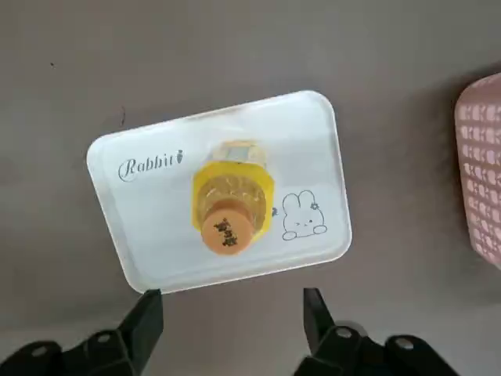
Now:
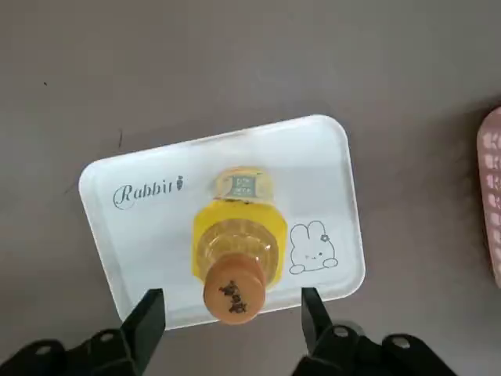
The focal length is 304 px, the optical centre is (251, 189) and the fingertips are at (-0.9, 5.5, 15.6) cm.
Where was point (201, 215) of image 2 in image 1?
[199, 174]
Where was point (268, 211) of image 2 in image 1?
[258, 170]
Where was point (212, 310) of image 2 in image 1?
[209, 245]
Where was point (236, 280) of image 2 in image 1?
[228, 218]
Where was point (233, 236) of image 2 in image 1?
[227, 188]
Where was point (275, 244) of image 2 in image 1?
[263, 196]
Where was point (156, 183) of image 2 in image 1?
[158, 157]
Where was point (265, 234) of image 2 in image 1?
[255, 187]
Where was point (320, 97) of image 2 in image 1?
[308, 74]
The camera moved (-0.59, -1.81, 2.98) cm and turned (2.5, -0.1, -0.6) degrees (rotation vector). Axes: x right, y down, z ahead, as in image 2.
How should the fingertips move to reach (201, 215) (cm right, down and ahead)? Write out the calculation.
Same point in image 1: (199, 174)
Lens distortion: small
Corrected for the turn = (199, 174) rotated by (-2.5, 0.1, 0.6) degrees = (200, 187)
Parallax in y = 187 - 215 = -28 px
Pixels from centre = 187 - 189 = -2 px
Depth = (focal length * move down - pixels from centre * move ahead) / parallax = (304 * (-1.81) - (-2) * 2.98) / (-28) = (-550.24 - (-5.96)) / (-28) = -544.28 / (-28) = 19.4 cm
Right of the camera = (x - centre x) * depth / focal length = (201 - 251) * 19.4 / 304 = -3.2 cm
Down from the camera = (y - centre y) * depth / focal length = (215 - 189) * 19.4 / 304 = 1.7 cm
Offset = (right, down, depth) - fingertips = (-3.2, 1.7, 19.4) - (-0.9, 5.5, 15.6) = (-2.3, -3.8, 3.8) cm
Between the fingers? no
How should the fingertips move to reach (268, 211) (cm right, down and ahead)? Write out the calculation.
Same point in image 1: (258, 170)
Lens distortion: small
Corrected for the turn = (258, 170) rotated by (-2.5, 0.1, 0.6) degrees = (259, 183)
Parallax in y = 183 - 211 = -28 px
Pixels from centre = 183 - 189 = -6 px
Depth = (focal length * move down - pixels from centre * move ahead) / parallax = (304 * (-1.81) - (-6) * 2.98) / (-28) = (-550.24 - (-17.88)) / (-28) = -532.36 / (-28) = 19.0 cm
Right of the camera = (x - centre x) * depth / focal length = (268 - 251) * 19.0 / 304 = 1.1 cm
Down from the camera = (y - centre y) * depth / focal length = (211 - 189) * 19.0 / 304 = 1.4 cm
Offset = (right, down, depth) - fingertips = (1.1, 1.4, 19.0) - (-0.9, 5.5, 15.6) = (2.0, -4.1, 3.4) cm
Between the fingers? no
